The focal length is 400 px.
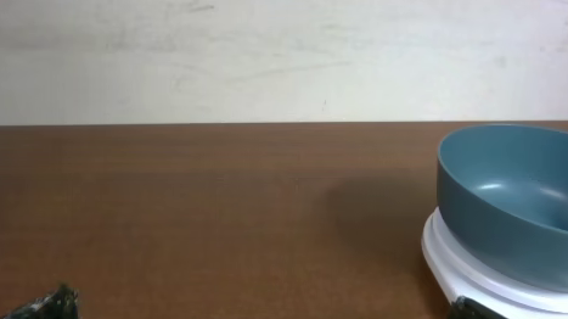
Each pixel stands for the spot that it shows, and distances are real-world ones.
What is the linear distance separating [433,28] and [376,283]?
0.41 m

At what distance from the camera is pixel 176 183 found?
46.0 centimetres

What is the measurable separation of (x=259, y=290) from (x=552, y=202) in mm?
274

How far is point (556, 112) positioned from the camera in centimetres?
66.3

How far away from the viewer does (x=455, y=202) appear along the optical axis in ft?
0.95

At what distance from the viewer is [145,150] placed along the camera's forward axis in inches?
21.01

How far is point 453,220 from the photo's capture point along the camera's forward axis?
0.989 feet

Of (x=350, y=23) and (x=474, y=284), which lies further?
(x=350, y=23)

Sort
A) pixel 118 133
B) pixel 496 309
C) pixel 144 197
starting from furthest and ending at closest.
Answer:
pixel 118 133 > pixel 144 197 > pixel 496 309

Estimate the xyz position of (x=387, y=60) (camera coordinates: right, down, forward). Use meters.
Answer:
(0.153, -0.147, 0.598)

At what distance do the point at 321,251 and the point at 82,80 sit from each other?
43.9 centimetres

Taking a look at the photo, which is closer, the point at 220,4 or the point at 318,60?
the point at 220,4

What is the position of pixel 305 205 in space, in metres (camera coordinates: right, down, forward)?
(0.023, 0.050, 0.430)

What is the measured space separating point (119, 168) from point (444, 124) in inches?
19.33

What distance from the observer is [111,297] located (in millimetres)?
306

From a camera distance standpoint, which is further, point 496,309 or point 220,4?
point 220,4

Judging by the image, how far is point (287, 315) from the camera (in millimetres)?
297

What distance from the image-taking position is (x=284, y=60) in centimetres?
58.4

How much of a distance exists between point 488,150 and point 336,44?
0.941 ft

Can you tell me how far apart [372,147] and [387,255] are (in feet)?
0.73

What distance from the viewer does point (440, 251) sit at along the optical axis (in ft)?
1.08

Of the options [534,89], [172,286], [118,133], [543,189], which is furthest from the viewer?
[534,89]

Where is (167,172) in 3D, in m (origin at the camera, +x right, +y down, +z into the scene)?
(-0.144, 0.016, 0.482)
